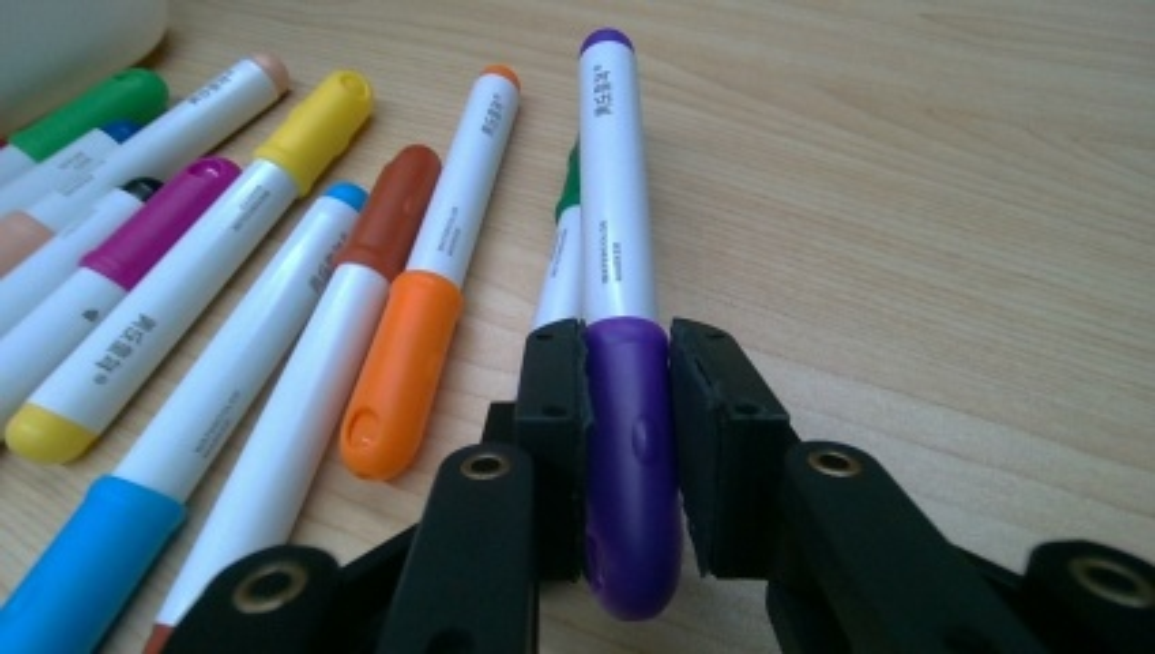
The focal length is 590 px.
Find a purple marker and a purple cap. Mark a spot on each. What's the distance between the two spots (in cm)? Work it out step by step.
Purple marker: pixel (69, 312), depth ≈ 14.2 cm
Purple cap: pixel (137, 243), depth ≈ 15.1 cm
Gap across the image ≈ 2.0 cm
Depth gap = 15.1 - 14.2 = 0.9 cm
Total distance = sqrt(gap across the image^2 + depth gap^2) = sqrt(2.0^2 + 0.9^2) = 2.2 cm
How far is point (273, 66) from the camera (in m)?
0.20
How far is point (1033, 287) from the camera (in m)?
0.15
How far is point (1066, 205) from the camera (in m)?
0.16
